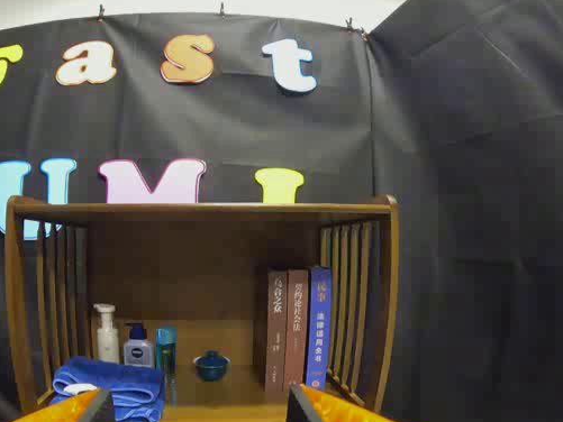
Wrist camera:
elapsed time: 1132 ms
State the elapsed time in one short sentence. The elapsed time is 1132 ms.
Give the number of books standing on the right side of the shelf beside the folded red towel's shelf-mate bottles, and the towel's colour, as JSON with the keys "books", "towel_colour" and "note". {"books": 3, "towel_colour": "blue", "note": "The towel is blue, not red."}
distance from camera to point (454, 44)? Reply in plain English. It's roughly 997 mm from the lens.
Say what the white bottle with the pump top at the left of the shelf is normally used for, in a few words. Dispensing soap or a similar liquid
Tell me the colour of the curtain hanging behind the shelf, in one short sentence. The curtain is black.
What depth would a depth sensor at the camera report for point (57, 18)? Reply in plain English. The camera is 1207 mm from point (57, 18).
How far is the little dark blue pot at (212, 366) from me, looking through this camera? Reply in plain English. Approximately 644 mm.
